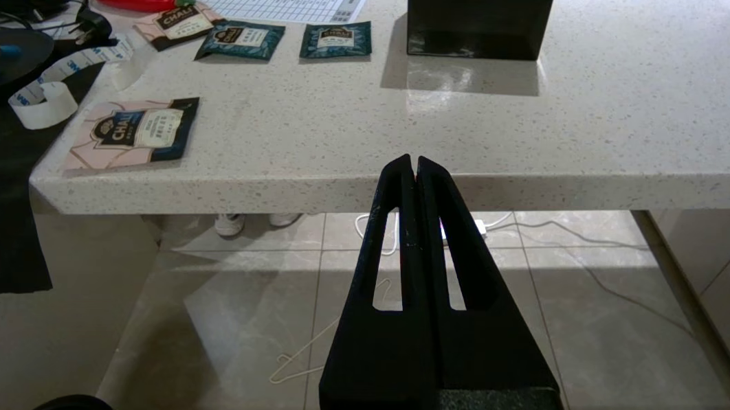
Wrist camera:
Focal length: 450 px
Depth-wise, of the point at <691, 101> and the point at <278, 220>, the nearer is the point at <691, 101>.
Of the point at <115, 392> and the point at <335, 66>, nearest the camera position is the point at <335, 66>.
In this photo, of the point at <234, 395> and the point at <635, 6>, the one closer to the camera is the point at <635, 6>.
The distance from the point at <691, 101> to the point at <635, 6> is 193 millimeters.
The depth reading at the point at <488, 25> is 419 millimeters.
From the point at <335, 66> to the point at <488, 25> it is 153 millimeters.
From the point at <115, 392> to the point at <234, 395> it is 335 millimeters.
